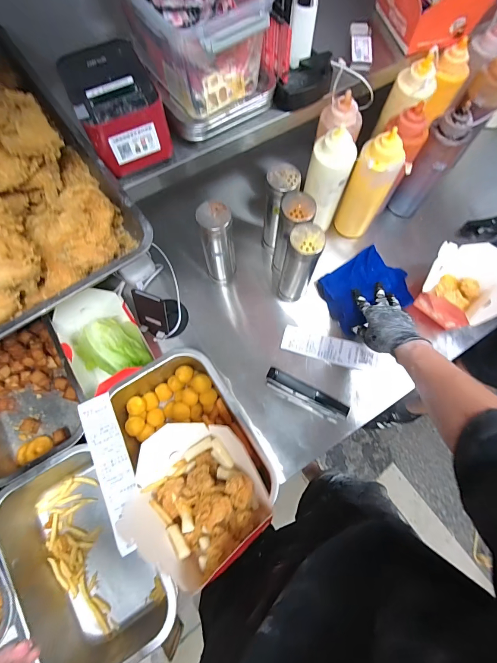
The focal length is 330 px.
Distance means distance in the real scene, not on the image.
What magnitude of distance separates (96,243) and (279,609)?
46.9cm

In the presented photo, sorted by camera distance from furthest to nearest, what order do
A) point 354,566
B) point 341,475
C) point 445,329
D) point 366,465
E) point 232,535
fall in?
point 366,465
point 341,475
point 445,329
point 232,535
point 354,566

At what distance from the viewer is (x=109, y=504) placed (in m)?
0.521

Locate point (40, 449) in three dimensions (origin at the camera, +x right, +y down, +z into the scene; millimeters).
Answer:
(-397, 225, 627)

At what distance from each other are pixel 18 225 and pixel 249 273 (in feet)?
2.094

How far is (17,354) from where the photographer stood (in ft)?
2.167

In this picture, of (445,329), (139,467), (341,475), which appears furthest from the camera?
(341,475)

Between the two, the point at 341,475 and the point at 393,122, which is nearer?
the point at 393,122

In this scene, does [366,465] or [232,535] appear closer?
[232,535]

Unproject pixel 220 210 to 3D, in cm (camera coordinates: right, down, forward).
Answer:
(-4.9, -20.9, 56.8)

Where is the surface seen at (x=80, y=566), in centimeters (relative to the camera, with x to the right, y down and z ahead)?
(-29.6, 41.4, 57.9)

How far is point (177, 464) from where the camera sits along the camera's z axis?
0.549m

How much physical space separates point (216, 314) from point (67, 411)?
494mm

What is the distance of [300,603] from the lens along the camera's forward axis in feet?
1.072

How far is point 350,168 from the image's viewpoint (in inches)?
24.28

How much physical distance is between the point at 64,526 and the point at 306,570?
1.541 ft

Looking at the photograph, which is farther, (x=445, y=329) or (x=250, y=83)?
(x=445, y=329)

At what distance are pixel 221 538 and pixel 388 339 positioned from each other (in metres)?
0.393

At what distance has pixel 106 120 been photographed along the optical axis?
18.01 inches

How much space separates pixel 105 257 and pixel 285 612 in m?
0.454

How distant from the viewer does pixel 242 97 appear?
567 mm

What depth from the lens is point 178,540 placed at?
47.5cm

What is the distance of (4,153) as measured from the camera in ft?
1.390
